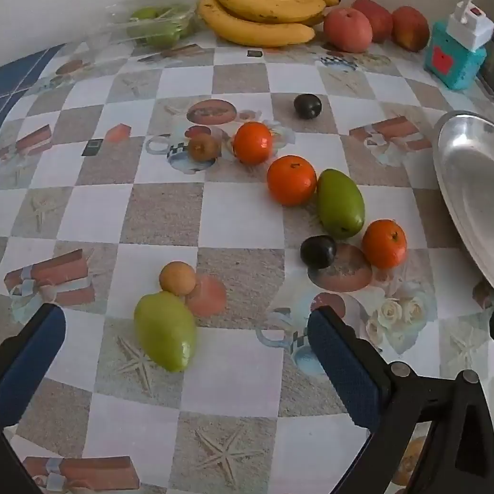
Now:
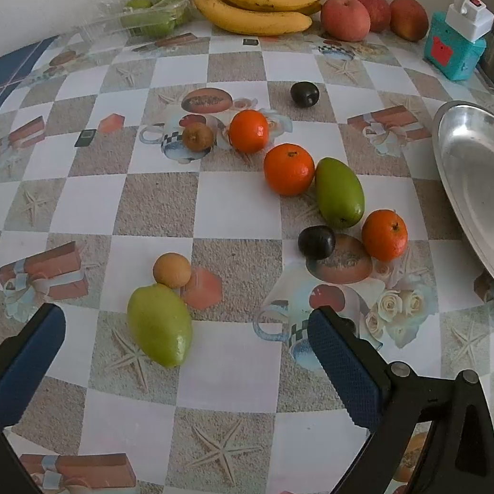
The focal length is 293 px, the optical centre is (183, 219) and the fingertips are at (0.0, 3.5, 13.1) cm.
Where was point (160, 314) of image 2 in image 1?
[166, 321]
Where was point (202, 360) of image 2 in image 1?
[206, 366]
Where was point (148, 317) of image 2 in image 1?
[153, 324]
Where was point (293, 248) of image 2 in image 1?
[296, 257]
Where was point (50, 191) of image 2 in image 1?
[57, 198]
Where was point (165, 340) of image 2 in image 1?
[171, 346]
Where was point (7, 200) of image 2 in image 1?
[14, 206]
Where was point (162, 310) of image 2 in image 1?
[167, 316]
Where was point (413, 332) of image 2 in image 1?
[412, 339]
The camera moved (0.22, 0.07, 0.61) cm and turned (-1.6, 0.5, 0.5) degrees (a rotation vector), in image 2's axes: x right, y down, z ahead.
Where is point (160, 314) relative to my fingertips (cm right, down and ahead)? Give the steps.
Same point in image 1: (166, 321)
Lens distortion: small
Without the rotation = (166, 321) rotated by (1.6, -0.5, -0.5) degrees = (164, 312)
Shift in x = 164 - 160 = 4 px, too small to triangulate
Estimated depth: about 16.6 cm
Right of the camera: about -1.4 cm
Down from the camera: about 5.6 cm
From the fingertips = (right, down, depth) - fingertips = (-1.4, 5.6, 16.6) - (0.0, 3.5, 13.1) = (-1.4, 2.1, 3.5) cm
Is that point where the fingertips would close? no
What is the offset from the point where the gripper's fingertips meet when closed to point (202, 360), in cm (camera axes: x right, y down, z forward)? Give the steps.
Same point in image 1: (206, 366)
Lens distortion: too large to triangulate
Estimated depth: about 17.9 cm
Right of the camera: about 1.2 cm
Down from the camera: about 9.4 cm
From the fingertips = (right, down, depth) - fingertips = (1.2, 9.4, 17.9) - (0.0, 3.5, 13.1) = (1.2, 5.9, 4.8) cm
Is that point where the fingertips would close? no
